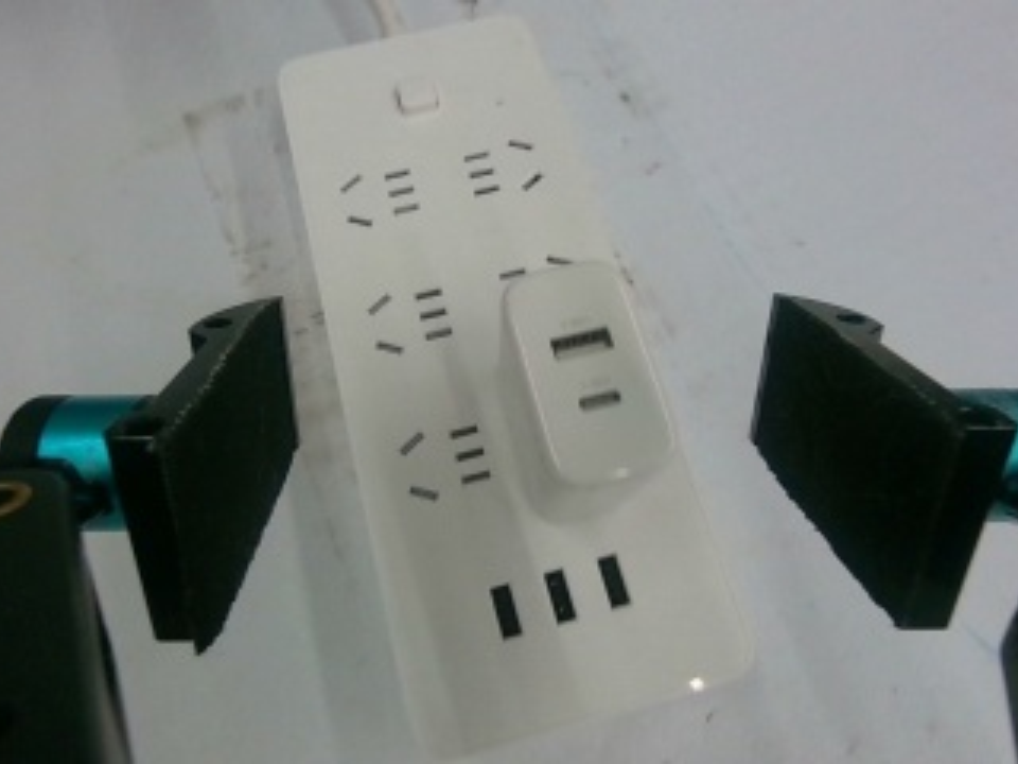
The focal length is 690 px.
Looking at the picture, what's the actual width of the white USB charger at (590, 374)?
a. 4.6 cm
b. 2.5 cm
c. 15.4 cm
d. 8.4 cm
b

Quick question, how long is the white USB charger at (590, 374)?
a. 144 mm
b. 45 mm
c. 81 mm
b

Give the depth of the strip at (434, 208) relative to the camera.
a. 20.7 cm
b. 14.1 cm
a

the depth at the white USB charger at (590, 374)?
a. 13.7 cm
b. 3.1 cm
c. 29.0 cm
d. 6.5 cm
a

